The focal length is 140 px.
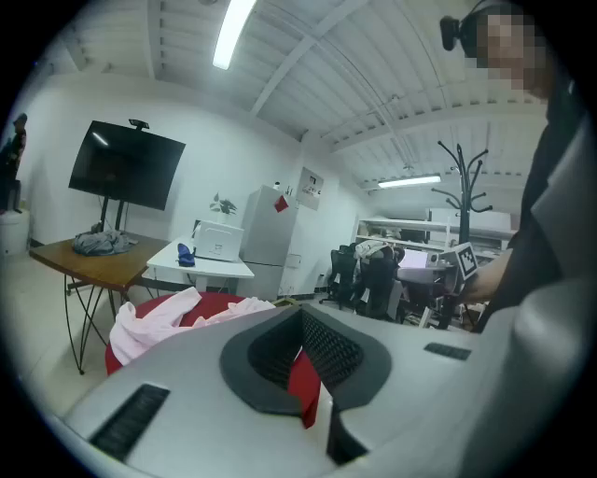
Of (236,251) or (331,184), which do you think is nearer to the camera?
(236,251)

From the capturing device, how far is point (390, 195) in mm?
3271

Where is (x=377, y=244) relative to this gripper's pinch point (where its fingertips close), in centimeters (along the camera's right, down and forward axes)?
(77.8, 2.9, 121.9)

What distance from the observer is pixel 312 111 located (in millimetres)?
1665

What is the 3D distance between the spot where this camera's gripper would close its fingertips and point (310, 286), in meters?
2.460

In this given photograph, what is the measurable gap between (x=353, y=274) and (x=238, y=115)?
296.6 centimetres

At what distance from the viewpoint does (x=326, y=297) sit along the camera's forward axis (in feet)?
8.614

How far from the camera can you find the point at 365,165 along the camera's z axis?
8.765ft

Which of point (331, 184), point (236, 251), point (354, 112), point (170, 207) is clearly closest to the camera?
point (236, 251)

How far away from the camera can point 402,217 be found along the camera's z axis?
150.76 inches

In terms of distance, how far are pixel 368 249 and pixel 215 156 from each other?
2.108 metres

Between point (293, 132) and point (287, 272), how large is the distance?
2.335 meters

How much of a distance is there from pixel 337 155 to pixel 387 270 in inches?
88.56

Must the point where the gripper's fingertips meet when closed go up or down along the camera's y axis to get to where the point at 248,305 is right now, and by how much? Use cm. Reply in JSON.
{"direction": "down", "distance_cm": 23.9}

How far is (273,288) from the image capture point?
162.2cm

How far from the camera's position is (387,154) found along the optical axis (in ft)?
6.904

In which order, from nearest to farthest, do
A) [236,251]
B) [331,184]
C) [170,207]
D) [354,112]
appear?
[236,251]
[170,207]
[354,112]
[331,184]

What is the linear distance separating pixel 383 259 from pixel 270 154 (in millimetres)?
2051

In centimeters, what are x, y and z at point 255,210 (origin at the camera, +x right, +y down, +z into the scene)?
(-45.6, -25.9, 137.7)

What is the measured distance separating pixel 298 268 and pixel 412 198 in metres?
3.150

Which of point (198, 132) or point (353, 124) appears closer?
point (198, 132)

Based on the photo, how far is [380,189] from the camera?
3378 millimetres

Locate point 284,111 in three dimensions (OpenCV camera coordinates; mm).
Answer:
(-248, -1923, 1748)

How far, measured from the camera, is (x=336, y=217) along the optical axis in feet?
9.296

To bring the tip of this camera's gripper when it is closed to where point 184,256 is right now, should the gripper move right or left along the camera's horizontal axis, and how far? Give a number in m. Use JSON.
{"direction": "left", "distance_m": 0.637}

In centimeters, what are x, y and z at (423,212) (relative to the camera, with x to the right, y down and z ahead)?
(337.6, -64.6, 309.0)

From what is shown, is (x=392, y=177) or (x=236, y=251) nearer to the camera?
(x=236, y=251)
